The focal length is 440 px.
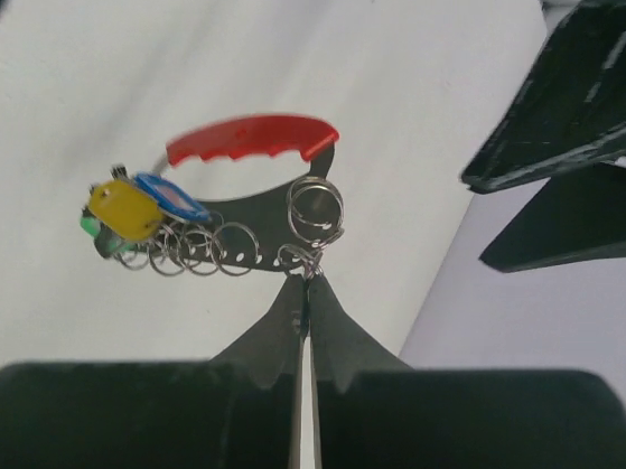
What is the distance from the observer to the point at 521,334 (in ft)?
2.223

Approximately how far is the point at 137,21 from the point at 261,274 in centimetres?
27.1

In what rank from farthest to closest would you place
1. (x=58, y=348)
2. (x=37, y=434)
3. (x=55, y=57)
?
(x=58, y=348) → (x=55, y=57) → (x=37, y=434)

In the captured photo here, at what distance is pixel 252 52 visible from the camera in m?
0.397

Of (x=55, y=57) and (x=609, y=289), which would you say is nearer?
(x=55, y=57)

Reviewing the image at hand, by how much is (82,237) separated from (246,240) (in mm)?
235

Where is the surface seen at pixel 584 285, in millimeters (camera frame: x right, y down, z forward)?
(404, 77, 648)

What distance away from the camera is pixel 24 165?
301 millimetres

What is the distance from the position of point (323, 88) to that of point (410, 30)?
164mm

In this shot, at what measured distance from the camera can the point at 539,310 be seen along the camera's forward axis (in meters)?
0.674

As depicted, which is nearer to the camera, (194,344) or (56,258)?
(56,258)

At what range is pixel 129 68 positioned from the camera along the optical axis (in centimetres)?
32.9

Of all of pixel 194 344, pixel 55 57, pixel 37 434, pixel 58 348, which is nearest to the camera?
pixel 37 434

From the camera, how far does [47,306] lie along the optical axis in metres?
0.339

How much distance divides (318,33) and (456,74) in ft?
0.946

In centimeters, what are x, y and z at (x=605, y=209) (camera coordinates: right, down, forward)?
(12.6, -1.1, 18.7)

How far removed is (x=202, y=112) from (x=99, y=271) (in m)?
0.161

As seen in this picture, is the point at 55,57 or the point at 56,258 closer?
the point at 55,57

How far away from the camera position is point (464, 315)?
0.738m

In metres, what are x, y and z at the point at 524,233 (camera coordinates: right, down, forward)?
(0.095, -0.001, 0.196)

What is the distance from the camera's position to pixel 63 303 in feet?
1.138

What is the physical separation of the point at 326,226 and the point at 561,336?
62.2 cm

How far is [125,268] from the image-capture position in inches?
14.71
